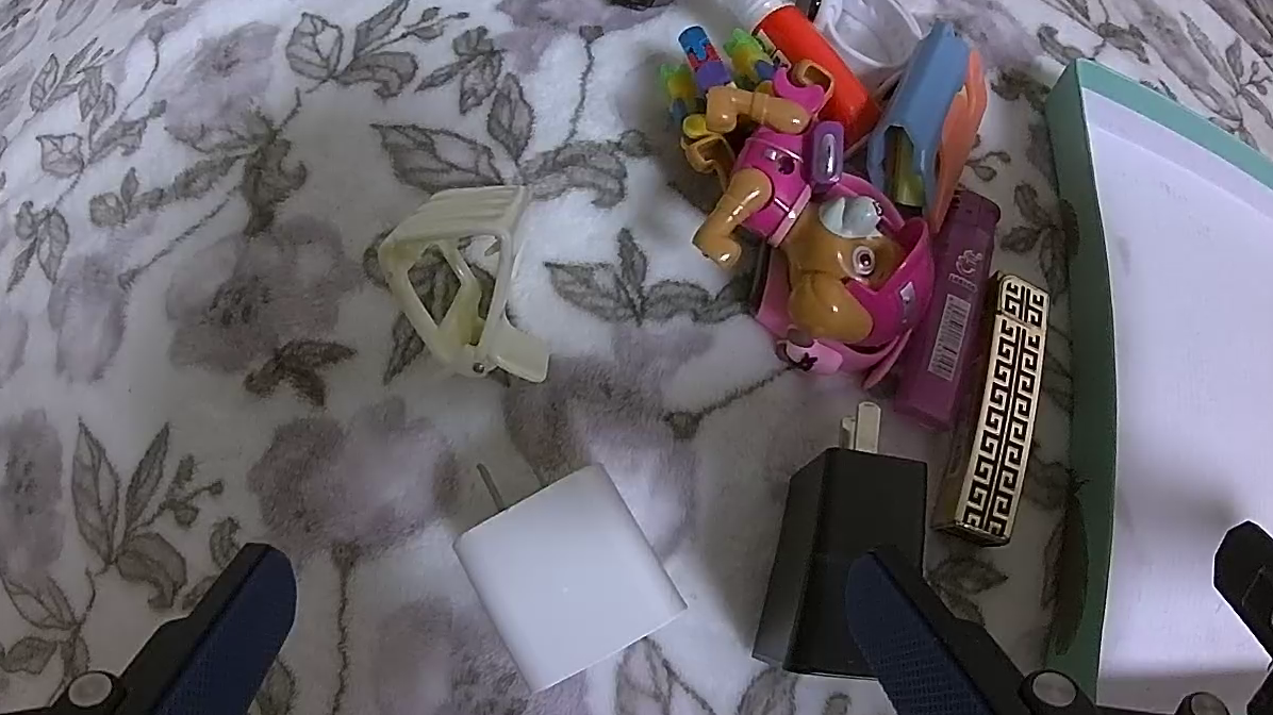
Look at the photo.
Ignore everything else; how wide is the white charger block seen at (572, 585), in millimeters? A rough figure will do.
40 mm, roughly.
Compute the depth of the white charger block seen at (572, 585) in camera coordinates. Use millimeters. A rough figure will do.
I'd estimate 142 mm.
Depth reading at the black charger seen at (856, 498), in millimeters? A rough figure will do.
It's roughly 131 mm from the lens.
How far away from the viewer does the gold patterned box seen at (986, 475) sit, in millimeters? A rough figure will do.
It's 148 mm away.
